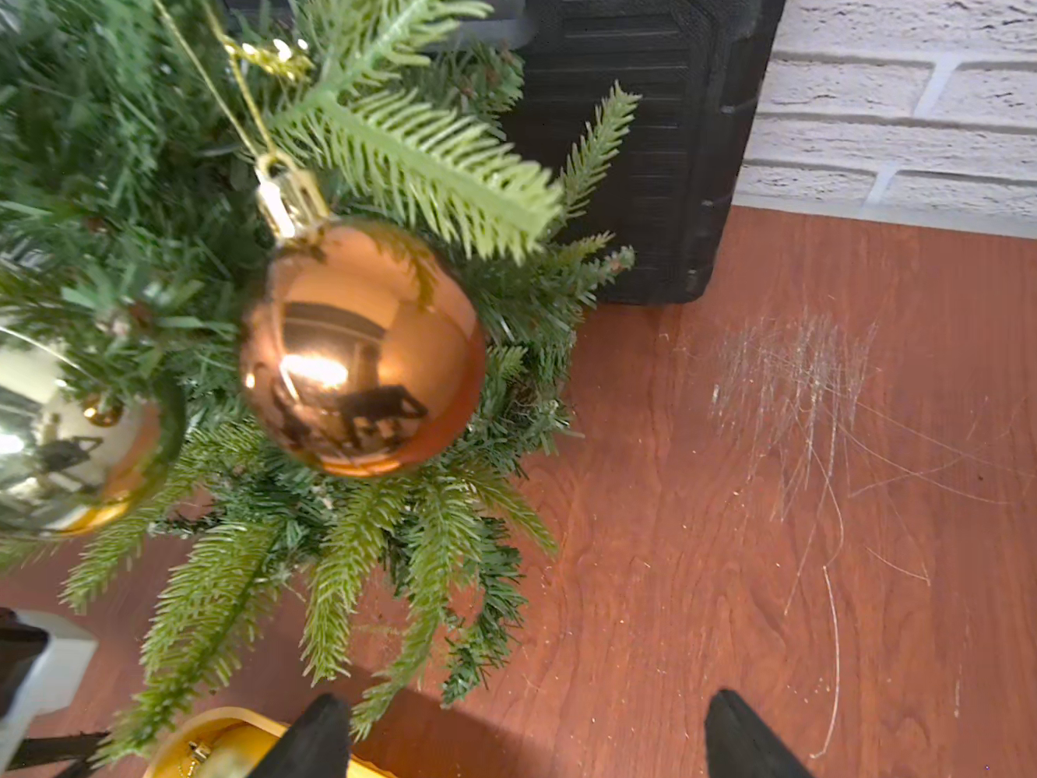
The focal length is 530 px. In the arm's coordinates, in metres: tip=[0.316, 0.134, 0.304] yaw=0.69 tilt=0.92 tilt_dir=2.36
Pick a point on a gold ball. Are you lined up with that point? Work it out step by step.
Gold ball: at (363, 344)
Going straight down, the gripper lands at: (584, 707)
Offset right in the picture ≈ -0.025 m
Offset up in the picture ≈ 0.056 m
Picture right, in the arm's axes = (cos(yaw), sin(yaw)) = (cos(0.69), sin(0.69)) = (0.771, 0.637)
Picture up, in the arm's axes = (-sin(yaw), cos(yaw)) = (-0.637, 0.771)
Move = offset right × picture right + offset up × picture up = -0.025 × (0.771, 0.637) + 0.056 × (-0.637, 0.771) = (-0.055, 0.027) m
Target = tip + move = (0.316, 0.134) + (-0.055, 0.027) = (0.261, 0.161) m
Length of the move = √((-0.055)² + 0.027²) = 0.061 m
Lined up (within 0.02 m)? 0.061 ≥ 0.02, so no
